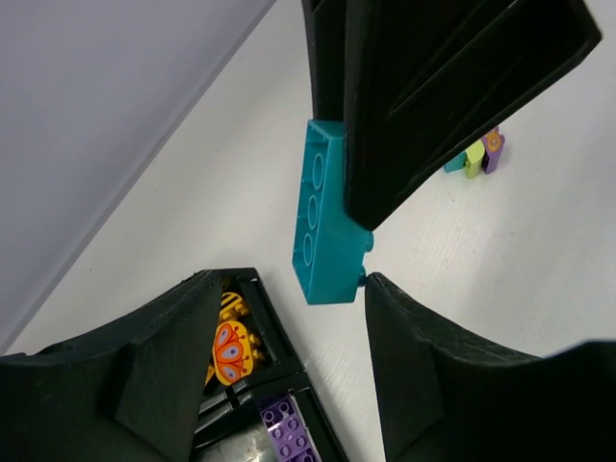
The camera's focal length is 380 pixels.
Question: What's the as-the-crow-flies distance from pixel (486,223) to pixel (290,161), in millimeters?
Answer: A string stretched from pixel (486,223) to pixel (290,161) would measure 245 millimeters.

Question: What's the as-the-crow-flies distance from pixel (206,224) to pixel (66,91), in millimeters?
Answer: A string stretched from pixel (206,224) to pixel (66,91) would measure 230 millimeters.

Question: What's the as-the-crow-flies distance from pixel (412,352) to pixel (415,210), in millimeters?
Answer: A string stretched from pixel (412,352) to pixel (415,210) would measure 352 millimeters.

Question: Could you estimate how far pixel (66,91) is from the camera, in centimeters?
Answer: The range from the camera to pixel (66,91) is 45.0 centimeters.

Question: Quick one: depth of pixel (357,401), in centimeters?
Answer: The estimated depth of pixel (357,401) from the camera is 35.3 centimeters.

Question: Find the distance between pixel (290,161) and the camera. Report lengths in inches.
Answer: The distance from the camera to pixel (290,161) is 19.2 inches.

